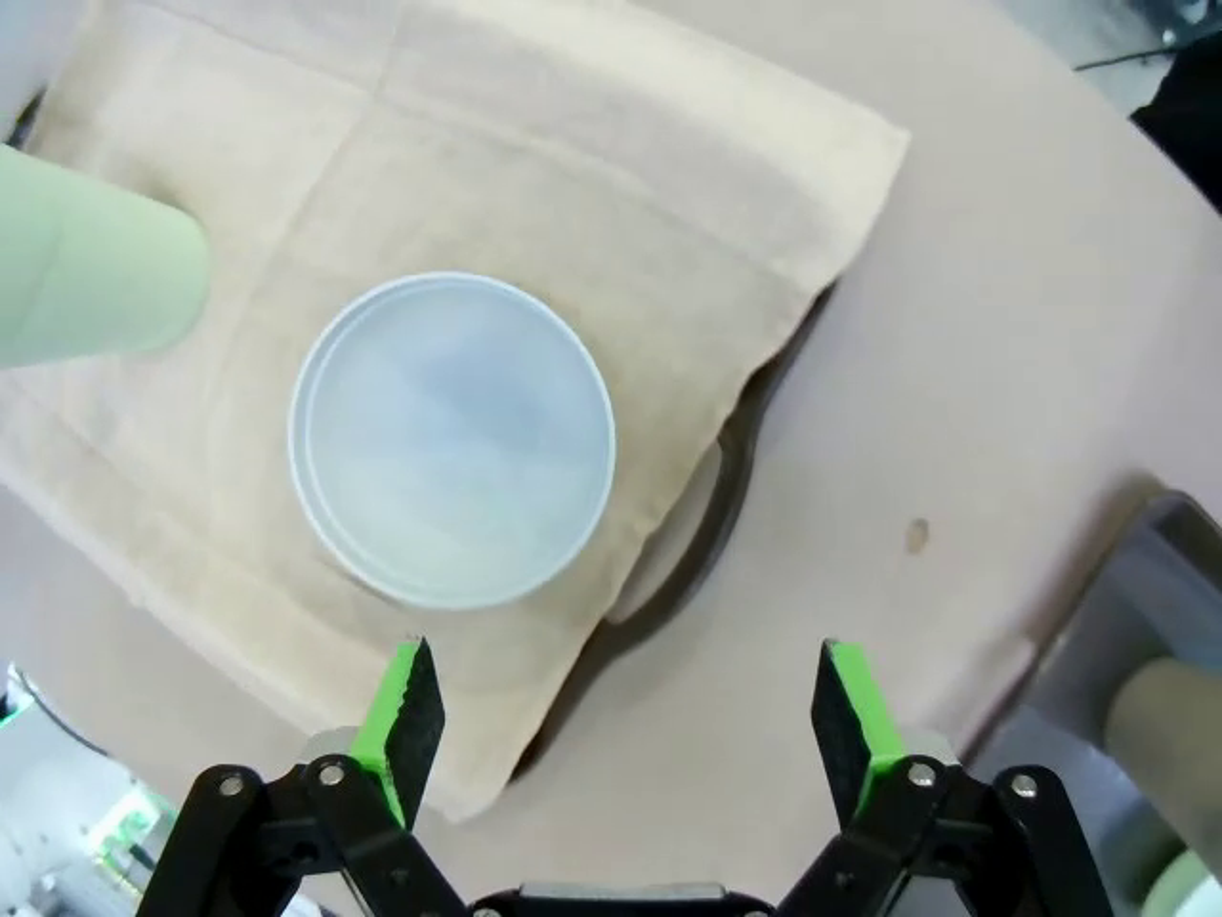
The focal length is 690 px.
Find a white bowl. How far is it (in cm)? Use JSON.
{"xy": [451, 425], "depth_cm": 26.5}
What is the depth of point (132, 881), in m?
0.438
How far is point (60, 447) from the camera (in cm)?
27.6
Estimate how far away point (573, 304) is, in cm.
26.1
